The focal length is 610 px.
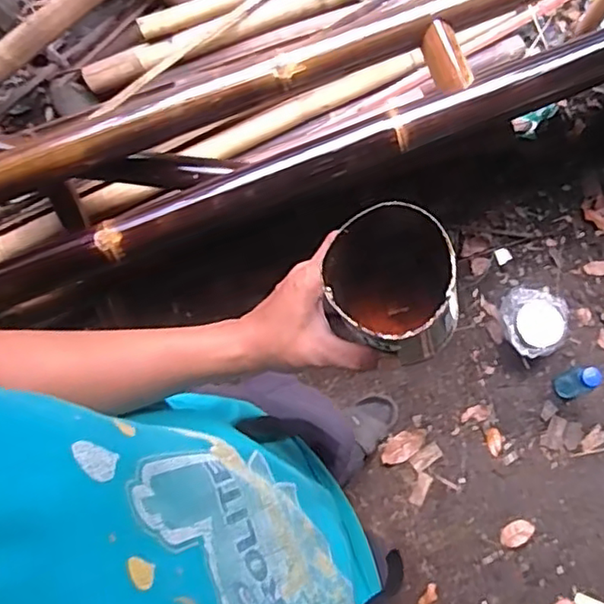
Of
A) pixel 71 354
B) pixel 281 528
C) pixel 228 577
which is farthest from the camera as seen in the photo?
pixel 71 354

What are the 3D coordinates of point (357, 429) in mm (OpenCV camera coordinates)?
(139, 281, 1424)

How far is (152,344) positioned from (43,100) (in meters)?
1.472

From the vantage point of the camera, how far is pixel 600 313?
1.452 m

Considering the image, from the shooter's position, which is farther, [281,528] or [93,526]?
[281,528]

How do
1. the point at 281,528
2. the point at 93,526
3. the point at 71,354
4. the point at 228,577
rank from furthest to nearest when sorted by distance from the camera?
the point at 71,354, the point at 281,528, the point at 228,577, the point at 93,526

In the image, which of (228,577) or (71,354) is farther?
(71,354)

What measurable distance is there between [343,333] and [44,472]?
0.831 ft

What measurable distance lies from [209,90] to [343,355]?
0.627 metres

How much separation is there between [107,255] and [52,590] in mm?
775

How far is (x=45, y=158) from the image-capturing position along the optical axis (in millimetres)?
955

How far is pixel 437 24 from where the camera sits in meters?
0.922

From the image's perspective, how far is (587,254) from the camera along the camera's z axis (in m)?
1.487

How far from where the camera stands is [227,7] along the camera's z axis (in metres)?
1.561

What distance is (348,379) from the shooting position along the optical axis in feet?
5.041

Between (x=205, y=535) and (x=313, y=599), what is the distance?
0.349ft

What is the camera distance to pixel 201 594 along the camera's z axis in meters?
0.318

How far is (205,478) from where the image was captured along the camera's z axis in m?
0.385

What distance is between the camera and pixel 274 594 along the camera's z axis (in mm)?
384

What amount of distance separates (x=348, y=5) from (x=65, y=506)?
1.559 metres

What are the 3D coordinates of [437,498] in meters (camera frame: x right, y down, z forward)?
(0.327, 0.447, 1.442)

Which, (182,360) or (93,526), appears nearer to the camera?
(93,526)

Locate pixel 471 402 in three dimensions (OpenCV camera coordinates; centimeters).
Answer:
(42.1, 23.8, 147.2)
